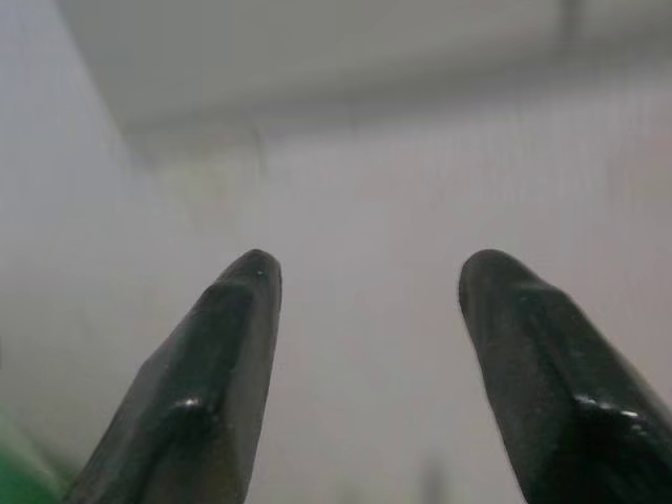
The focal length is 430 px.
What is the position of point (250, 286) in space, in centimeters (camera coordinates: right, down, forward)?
(-1.6, 0.7, 7.7)

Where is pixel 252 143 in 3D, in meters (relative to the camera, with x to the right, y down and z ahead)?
(-0.035, -0.043, 0.177)

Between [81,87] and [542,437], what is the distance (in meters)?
0.232

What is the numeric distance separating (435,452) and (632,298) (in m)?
0.134

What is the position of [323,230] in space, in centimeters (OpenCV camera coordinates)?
(-0.5, -0.7, 18.7)

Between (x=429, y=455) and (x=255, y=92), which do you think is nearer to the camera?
(x=255, y=92)

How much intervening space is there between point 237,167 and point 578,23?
135mm

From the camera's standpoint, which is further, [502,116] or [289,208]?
[289,208]

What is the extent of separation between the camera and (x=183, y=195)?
215mm

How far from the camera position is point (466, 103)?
0.131 metres

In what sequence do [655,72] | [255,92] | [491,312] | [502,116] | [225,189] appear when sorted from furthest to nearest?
[225,189] > [255,92] > [502,116] > [655,72] > [491,312]

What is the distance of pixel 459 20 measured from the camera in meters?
0.116

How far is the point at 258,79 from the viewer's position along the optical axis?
0.515ft

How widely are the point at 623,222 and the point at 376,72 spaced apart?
8.9 centimetres

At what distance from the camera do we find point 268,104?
0.533 feet

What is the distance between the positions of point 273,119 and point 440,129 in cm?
6.5

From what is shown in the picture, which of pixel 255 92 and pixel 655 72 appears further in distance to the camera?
pixel 255 92

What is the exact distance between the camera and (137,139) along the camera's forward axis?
0.206 meters

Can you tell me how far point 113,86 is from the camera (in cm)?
19.1

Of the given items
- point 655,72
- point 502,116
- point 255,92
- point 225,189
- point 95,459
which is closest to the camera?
point 95,459

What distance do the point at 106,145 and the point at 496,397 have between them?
0.221 meters

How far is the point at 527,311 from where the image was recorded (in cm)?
7.0

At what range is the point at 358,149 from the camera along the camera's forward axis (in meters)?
0.157
